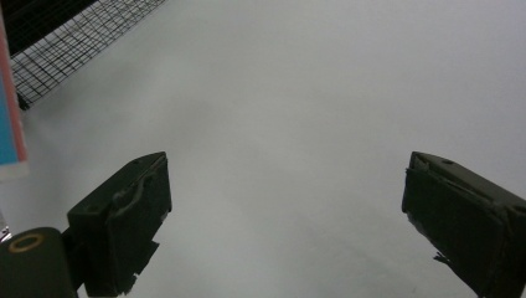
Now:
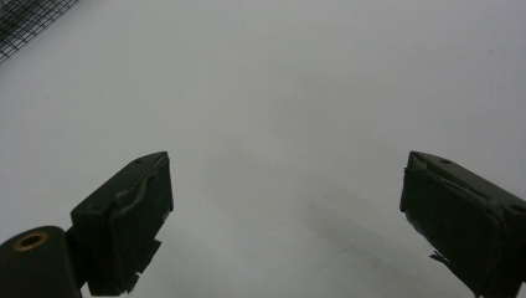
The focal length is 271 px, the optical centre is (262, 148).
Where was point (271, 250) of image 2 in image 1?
[310, 265]
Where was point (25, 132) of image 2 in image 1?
[88, 138]
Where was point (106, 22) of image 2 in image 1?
[161, 43]
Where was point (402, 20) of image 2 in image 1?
[444, 53]
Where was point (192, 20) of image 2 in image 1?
[240, 44]
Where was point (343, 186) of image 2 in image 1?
[382, 210]
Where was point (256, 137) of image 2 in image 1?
[298, 157]
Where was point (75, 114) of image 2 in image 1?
[132, 125]
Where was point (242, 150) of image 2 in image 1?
[285, 169]
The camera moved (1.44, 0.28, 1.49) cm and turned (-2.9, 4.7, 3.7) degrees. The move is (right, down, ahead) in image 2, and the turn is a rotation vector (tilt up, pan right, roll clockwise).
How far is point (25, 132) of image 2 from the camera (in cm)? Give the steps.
Match in image 1: (88, 138)
Lens distortion: small
Corrected for the turn = (88, 138) rotated by (2.9, -4.7, -3.7) degrees = (54, 136)
Parallax in x = 54 - 25 = 29 px
Pixels from centre = 54 - 262 = -208 px
Depth = (focal length · move right - pixels from centre · move ahead) / parallax = (271 · 1.44 - (-208) · 1.49) / 29 = (390.24 - (-309.92)) / 29 = 700.16 / 29 = 24.1 cm
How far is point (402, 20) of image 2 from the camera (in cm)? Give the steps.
Match in image 1: (444, 53)
Lens distortion: small
Corrected for the turn = (444, 53) rotated by (2.9, -4.7, -3.7) degrees = (410, 32)
Parallax in y = 32 - 20 = 12 px
Pixels from centre = 32 - 148 = -116 px
Depth = (focal length · move down - pixels from centre · move ahead) / parallax = (271 · 0.28 - (-116) · 1.49) / 12 = (75.88 - (-172.84)) / 12 = 248.72 / 12 = 20.7 cm
